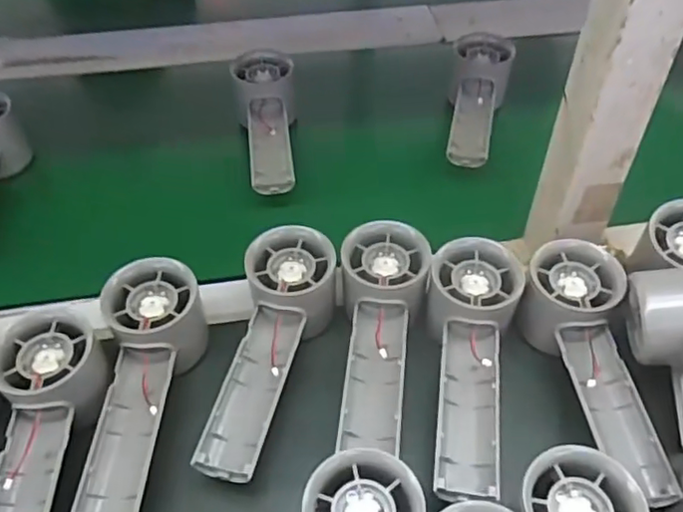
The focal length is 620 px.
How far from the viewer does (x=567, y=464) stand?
12.06 inches

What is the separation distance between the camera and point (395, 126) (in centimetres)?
106.5

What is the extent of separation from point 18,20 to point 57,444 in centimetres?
116.4

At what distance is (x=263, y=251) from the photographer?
1.323 feet

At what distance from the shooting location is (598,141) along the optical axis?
36.7 centimetres

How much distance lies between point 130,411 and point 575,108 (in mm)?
319

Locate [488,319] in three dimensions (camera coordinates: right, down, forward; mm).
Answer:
(91, 39, 382)

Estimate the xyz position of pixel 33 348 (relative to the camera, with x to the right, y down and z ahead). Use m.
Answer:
(-0.180, 0.054, 0.362)

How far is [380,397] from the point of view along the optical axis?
1.201ft

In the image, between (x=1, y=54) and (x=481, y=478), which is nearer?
(x=481, y=478)

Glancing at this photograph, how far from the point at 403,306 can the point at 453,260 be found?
0.147 feet

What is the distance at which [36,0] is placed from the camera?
4.032ft

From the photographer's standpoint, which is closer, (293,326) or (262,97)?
(293,326)

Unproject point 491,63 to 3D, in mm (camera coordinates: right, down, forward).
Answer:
(139, -179, 572)

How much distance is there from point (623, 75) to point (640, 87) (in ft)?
0.052

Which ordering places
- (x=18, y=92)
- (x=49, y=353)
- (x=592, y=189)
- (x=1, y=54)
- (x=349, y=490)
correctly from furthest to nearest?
(x=1, y=54) → (x=18, y=92) → (x=592, y=189) → (x=49, y=353) → (x=349, y=490)

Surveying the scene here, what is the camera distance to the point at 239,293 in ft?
1.417

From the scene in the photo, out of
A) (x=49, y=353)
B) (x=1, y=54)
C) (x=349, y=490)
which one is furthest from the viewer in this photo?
(x=1, y=54)

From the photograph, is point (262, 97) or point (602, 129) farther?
point (262, 97)

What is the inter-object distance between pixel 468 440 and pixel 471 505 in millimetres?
55

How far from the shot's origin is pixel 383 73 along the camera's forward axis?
1.040 m

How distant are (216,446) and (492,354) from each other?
170 millimetres

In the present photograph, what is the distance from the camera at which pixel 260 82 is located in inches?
21.79
